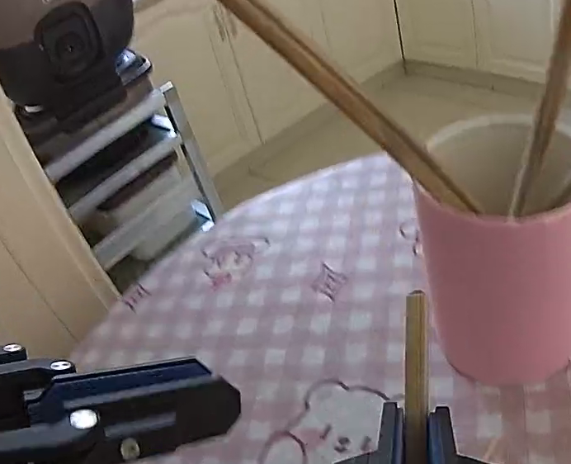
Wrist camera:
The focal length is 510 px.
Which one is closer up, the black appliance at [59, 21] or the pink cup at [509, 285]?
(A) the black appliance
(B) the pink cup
(B) the pink cup
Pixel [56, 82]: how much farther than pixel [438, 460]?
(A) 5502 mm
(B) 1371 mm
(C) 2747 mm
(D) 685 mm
(D) 685 mm
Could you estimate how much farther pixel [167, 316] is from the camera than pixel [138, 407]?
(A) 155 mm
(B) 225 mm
(B) 225 mm
